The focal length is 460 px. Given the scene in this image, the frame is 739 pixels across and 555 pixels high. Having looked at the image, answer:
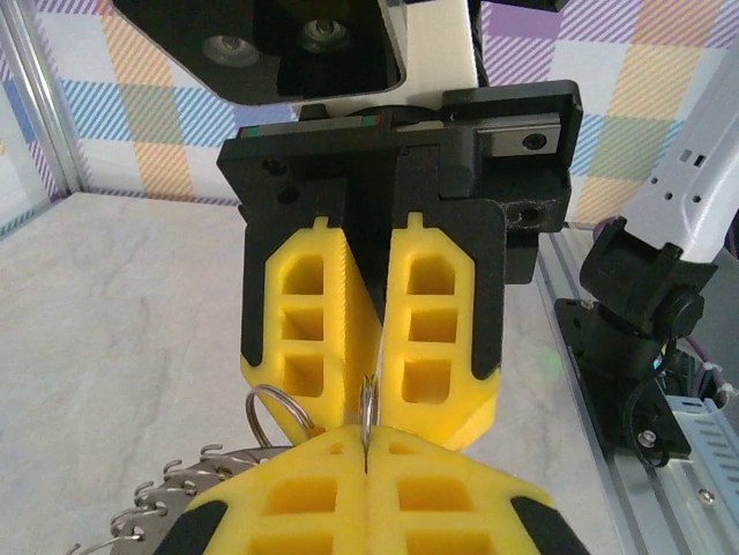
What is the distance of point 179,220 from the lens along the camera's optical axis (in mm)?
665

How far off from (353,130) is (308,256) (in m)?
0.04

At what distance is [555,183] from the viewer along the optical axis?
0.13m

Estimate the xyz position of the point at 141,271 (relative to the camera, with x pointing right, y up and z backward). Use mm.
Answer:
(-273, 10, -556)

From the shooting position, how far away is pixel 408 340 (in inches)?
3.91

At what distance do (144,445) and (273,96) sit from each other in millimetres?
357

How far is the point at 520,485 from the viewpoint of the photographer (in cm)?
6.7

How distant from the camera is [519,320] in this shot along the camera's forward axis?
1.656ft

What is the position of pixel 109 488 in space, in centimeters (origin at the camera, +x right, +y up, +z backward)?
(-18.7, -15.4, -33.1)

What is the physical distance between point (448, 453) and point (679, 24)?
680mm

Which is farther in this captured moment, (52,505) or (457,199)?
(52,505)

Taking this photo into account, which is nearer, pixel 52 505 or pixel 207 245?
pixel 52 505

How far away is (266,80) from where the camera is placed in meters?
0.08

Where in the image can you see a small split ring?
(370, 407)

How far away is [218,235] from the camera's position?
2.082 feet

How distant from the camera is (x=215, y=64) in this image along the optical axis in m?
0.08

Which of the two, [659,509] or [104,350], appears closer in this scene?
[659,509]

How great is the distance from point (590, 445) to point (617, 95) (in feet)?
1.51
